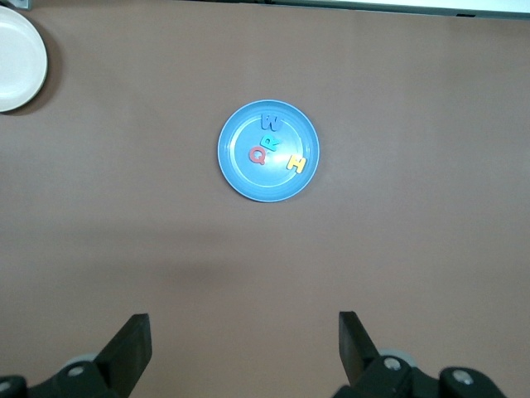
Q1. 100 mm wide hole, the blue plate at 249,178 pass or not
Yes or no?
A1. no

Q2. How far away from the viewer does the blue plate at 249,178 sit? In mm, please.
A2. 639 mm

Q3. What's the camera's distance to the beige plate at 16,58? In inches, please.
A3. 24.4 in

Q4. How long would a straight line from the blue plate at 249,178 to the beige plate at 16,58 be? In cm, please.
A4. 51.0 cm

